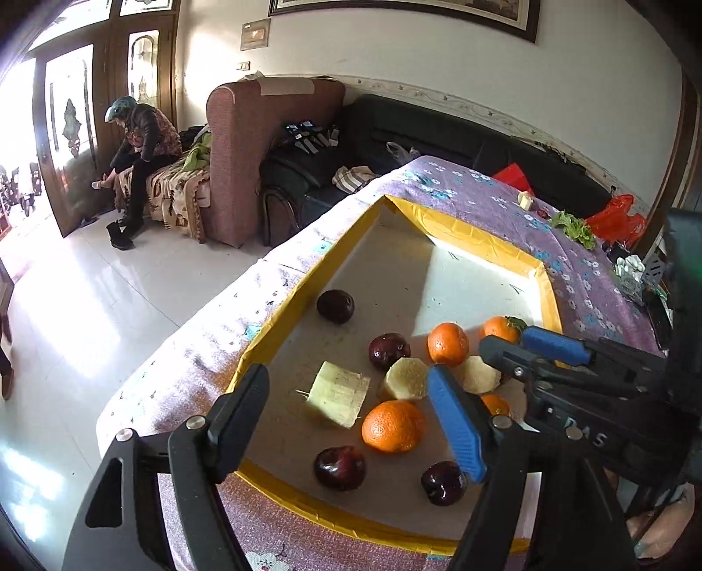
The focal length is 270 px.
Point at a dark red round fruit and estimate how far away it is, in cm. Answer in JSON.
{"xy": [388, 348], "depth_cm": 18.1}
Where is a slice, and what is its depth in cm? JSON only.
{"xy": [337, 393], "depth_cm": 14.4}
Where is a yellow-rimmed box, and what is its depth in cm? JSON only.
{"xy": [415, 268], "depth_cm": 28.3}
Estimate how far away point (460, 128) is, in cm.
121.2
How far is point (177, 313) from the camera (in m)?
1.096
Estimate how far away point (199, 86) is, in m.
1.781
